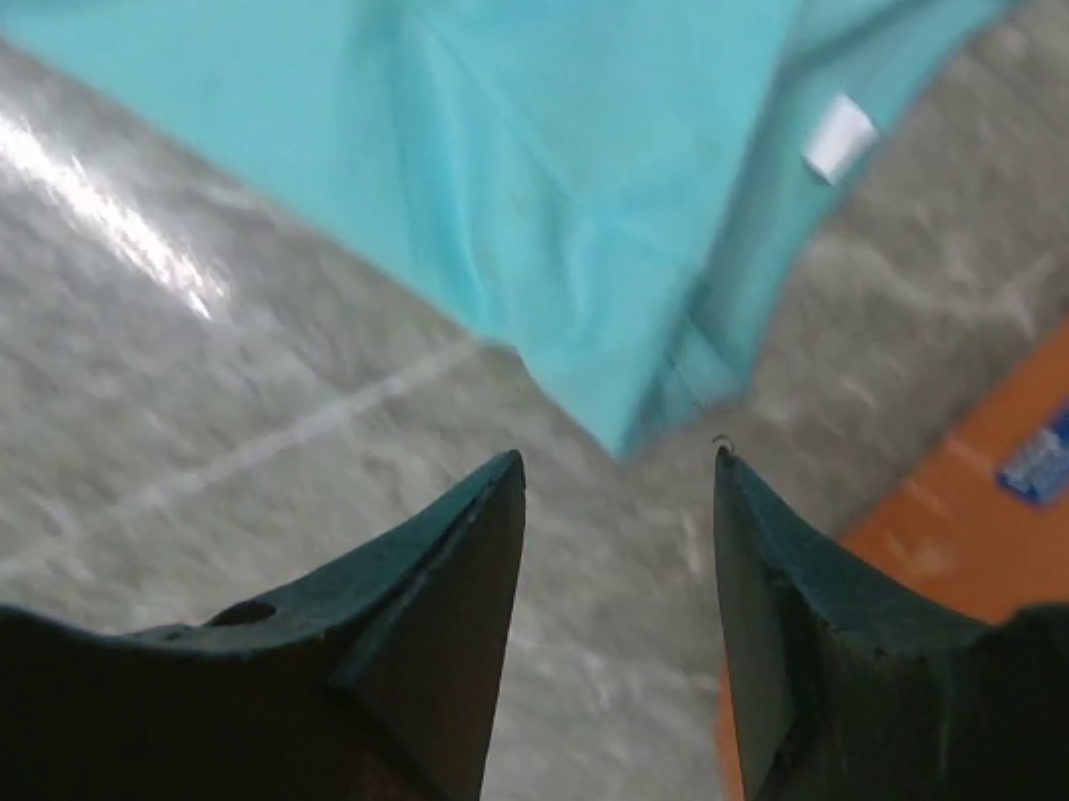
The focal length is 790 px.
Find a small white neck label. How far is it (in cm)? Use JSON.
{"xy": [848, 132], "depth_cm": 26.8}
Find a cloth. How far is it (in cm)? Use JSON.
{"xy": [544, 106], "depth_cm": 24.7}
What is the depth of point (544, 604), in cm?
30.5
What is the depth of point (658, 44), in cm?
25.0
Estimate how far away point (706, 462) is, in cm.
30.0
